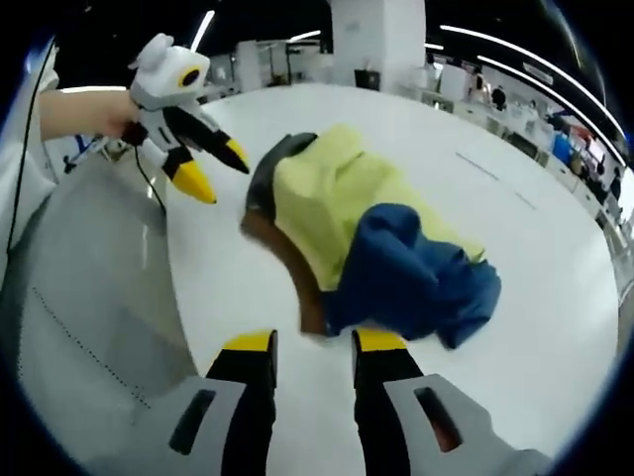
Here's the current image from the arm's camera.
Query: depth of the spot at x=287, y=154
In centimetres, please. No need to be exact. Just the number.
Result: 22
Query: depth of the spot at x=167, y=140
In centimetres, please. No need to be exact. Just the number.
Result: 15
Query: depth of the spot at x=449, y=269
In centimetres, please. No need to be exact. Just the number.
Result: 12
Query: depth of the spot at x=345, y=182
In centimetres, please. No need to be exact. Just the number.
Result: 18
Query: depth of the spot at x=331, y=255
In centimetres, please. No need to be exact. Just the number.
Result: 17
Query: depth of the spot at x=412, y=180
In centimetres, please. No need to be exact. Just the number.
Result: 29
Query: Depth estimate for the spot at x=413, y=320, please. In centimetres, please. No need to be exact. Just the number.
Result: 12
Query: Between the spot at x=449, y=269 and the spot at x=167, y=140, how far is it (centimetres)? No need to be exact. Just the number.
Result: 26
